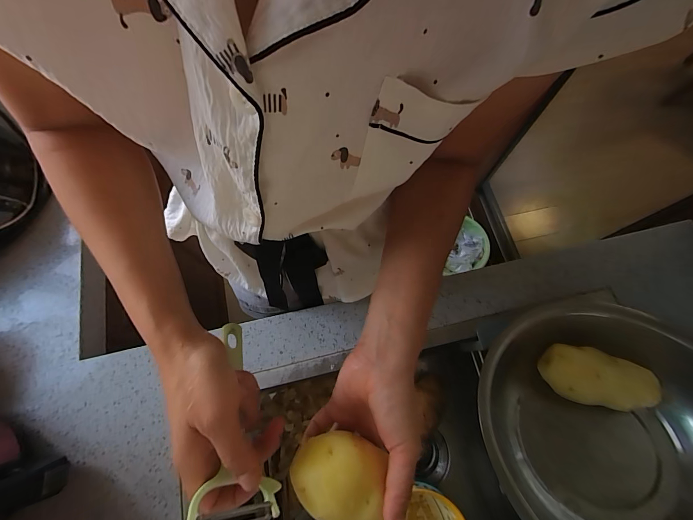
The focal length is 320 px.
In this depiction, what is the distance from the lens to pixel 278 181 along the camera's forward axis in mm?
221

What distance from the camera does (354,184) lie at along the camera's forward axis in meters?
0.244

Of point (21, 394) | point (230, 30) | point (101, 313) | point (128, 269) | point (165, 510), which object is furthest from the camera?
point (101, 313)

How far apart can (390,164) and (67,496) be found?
23.00 inches

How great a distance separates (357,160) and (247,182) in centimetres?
7.7

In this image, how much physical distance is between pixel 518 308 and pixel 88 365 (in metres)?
0.644

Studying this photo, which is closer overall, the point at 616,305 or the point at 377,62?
the point at 377,62

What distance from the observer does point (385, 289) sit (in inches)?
12.08

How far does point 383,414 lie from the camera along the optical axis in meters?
0.260

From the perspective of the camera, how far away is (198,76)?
163 mm

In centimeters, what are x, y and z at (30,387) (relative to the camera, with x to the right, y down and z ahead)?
(-45.6, 18.4, 46.2)

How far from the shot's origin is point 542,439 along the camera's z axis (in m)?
0.456

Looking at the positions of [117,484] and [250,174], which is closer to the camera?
[250,174]

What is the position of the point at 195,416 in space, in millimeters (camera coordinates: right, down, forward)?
(-104, 108, 221)

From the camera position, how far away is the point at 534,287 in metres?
0.502

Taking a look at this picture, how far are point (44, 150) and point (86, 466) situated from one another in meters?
0.417

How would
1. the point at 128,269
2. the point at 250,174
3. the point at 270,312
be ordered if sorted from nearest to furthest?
1. the point at 250,174
2. the point at 128,269
3. the point at 270,312

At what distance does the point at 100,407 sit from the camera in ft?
1.486

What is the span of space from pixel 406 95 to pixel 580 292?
50.2 centimetres

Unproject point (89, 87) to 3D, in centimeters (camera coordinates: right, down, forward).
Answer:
(-14.2, -9.6, 17.7)

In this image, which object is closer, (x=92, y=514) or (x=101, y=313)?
(x=92, y=514)

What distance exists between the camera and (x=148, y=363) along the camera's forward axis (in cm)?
47.3

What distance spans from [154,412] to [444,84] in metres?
0.527
